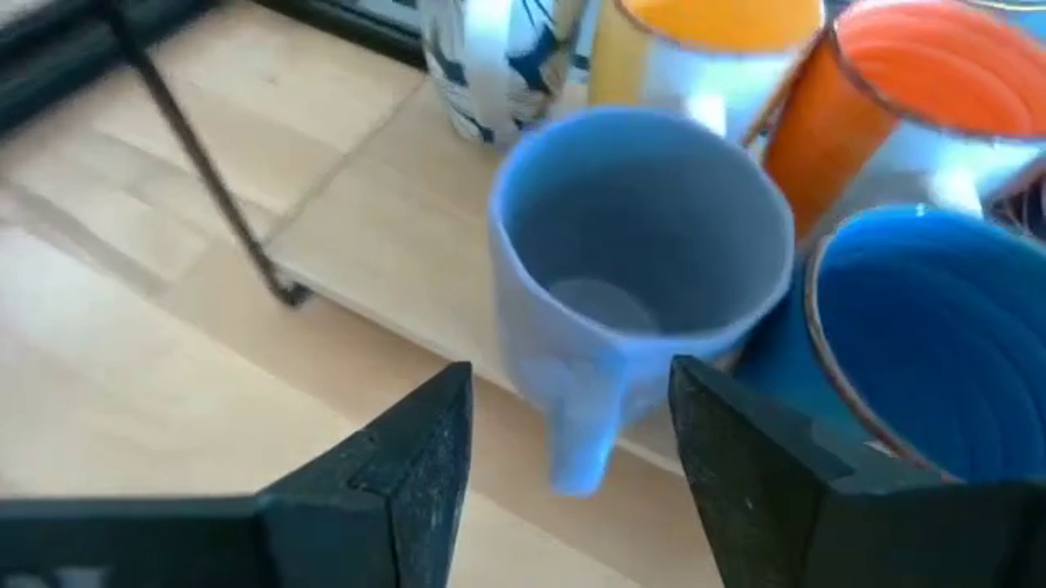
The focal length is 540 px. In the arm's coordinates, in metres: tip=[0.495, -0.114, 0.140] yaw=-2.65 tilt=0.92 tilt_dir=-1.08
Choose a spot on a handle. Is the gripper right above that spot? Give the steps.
Handle: pixel (582, 433)
Going straight down, the gripper lands at: (560, 441)
Error right in the image ≈ 0.006 m
Error up in the image ≈ 0.000 m
Image right, in the arm's axes = (cos(yaw), sin(yaw)) = (cos(-2.65), sin(-2.65)) = (-0.882, -0.472)
Image up, in the arm's axes = (-sin(yaw), cos(yaw)) = (0.472, -0.882)
Move = error right × image right + error up × image up = 0.006 × (-0.882, -0.472) + 0.000 × (0.472, -0.882) = (-0.005, -0.003) m
Target = tip + move = (0.495, -0.114) + (-0.005, -0.003) = (0.490, -0.117) m
Length of the move = √((-0.005)² + (-0.003)²) = 0.006 m
Lined up (within 0.02 m)? 0.006 < 0.02, so yes
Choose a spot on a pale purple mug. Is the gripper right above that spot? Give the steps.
Pale purple mug: pixel (644, 245)
Going straight down, the gripper lands at: (560, 441)
Error right in the image ≈ 0.035 m
Error up in the image ≈ 0.078 m
Image right, in the arm's axes = (cos(yaw), sin(yaw)) = (cos(-2.65), sin(-2.65)) = (-0.882, -0.472)
Image up, in the arm's axes = (-sin(yaw), cos(yaw)) = (0.472, -0.882)
Move = error right × image right + error up × image up = 0.035 × (-0.882, -0.472) + 0.078 × (0.472, -0.882) = (0.006, -0.085) m
Target = tip + move = (0.495, -0.114) + (0.006, -0.085) = (0.501, -0.199) m
Length of the move = √(0.006² + (-0.085)²) = 0.085 m
Lined up (within 0.02 m)? 0.085 ≥ 0.02, so no
